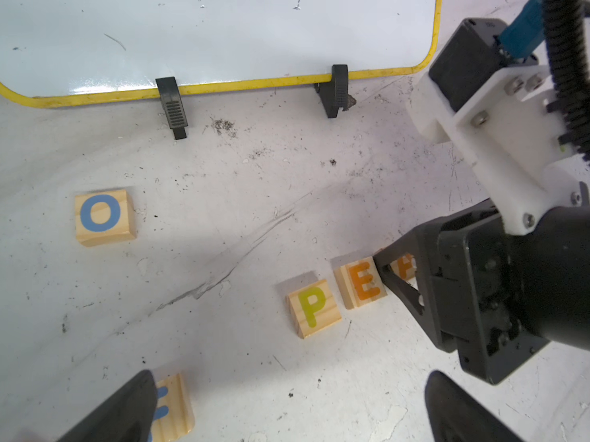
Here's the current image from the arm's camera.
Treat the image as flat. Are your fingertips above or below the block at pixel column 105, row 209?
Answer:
The fingertips appear below the block at pixel column 105, row 209 in the image.
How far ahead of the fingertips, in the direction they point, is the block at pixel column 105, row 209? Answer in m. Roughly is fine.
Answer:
Around 0.10 m to go.
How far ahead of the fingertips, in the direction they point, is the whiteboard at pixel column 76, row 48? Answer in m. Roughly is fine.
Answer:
Around 0.15 m to go.
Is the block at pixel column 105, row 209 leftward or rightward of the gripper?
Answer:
Left, no doubt.
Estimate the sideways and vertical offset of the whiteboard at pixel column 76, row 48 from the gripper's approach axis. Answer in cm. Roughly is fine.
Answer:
Move the gripper 14 cm left and 11 cm up.
